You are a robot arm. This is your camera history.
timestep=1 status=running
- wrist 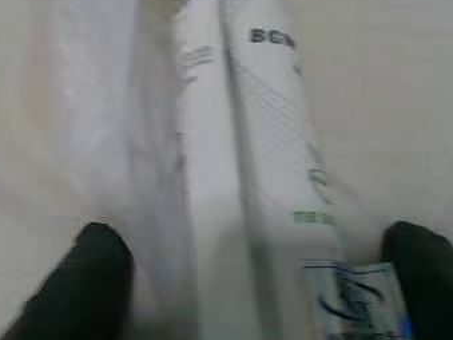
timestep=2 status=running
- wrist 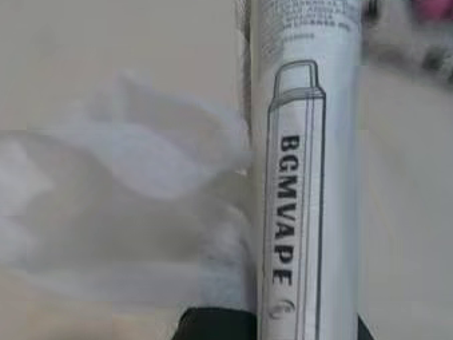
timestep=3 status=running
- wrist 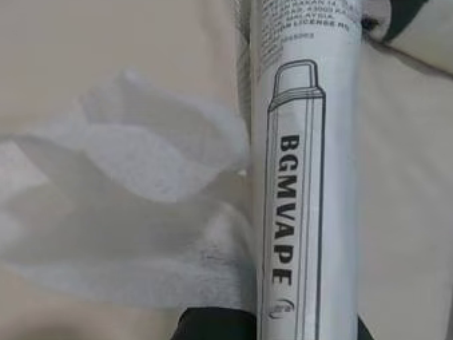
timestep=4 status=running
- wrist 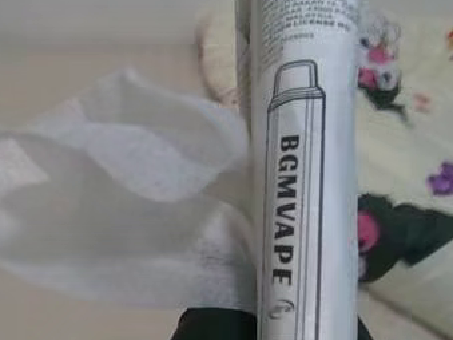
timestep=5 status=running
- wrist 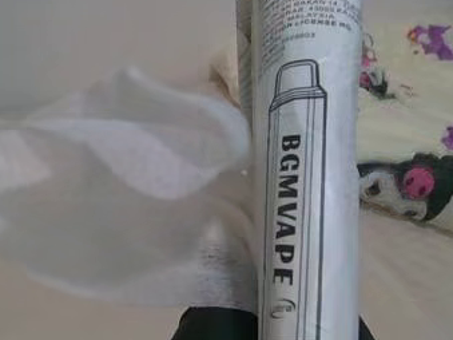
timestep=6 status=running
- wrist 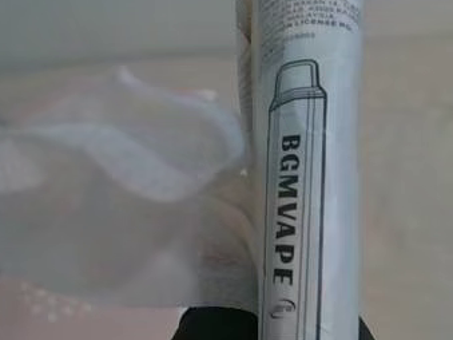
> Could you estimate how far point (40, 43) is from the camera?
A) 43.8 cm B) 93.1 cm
B) 93.1 cm
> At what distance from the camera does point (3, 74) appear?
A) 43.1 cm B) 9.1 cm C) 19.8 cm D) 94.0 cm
D) 94.0 cm
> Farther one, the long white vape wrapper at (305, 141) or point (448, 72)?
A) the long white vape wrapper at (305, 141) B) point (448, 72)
B) point (448, 72)
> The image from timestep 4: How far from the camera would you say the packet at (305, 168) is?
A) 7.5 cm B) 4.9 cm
A) 7.5 cm
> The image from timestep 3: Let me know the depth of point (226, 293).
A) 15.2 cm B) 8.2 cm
B) 8.2 cm
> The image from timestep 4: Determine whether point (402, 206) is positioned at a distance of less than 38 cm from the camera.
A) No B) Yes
A) No
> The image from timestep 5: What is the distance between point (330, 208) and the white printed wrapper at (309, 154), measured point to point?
0.9 cm
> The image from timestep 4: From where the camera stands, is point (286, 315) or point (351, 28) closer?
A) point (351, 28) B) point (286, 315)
B) point (286, 315)
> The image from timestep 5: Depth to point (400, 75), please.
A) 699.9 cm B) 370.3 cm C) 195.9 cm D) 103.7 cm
D) 103.7 cm
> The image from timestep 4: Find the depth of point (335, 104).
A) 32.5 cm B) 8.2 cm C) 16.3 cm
B) 8.2 cm
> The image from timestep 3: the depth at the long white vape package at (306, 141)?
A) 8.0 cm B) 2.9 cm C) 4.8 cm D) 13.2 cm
A) 8.0 cm
